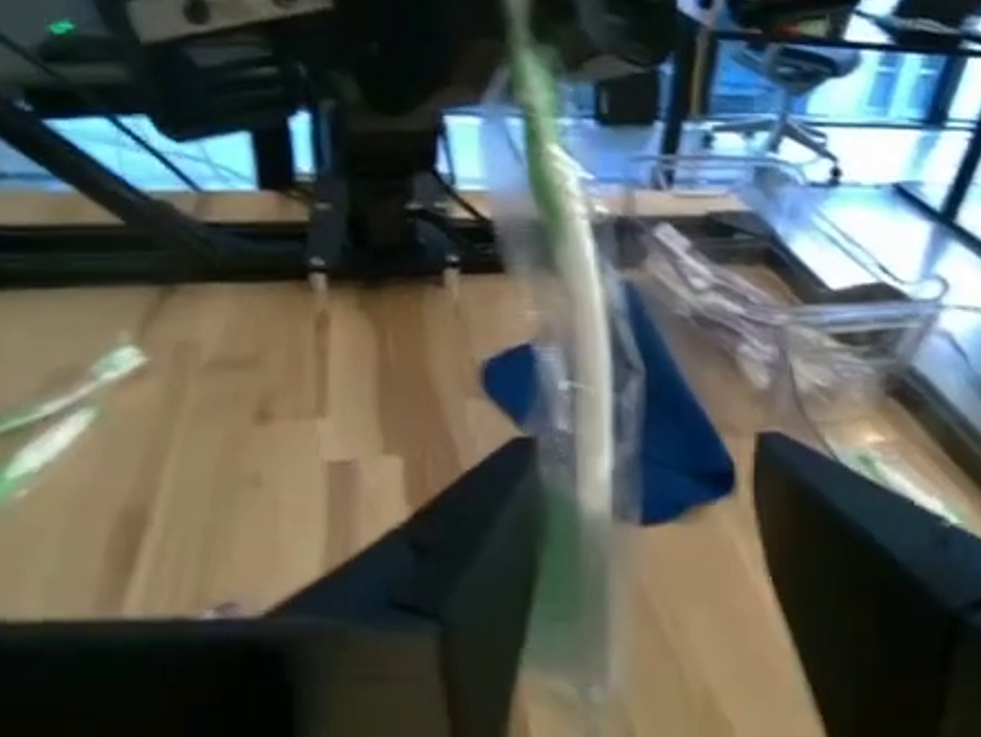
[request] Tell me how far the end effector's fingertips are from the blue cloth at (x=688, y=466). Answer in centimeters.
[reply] 34.9
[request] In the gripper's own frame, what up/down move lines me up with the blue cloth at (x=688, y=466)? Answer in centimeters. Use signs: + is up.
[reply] -17.8
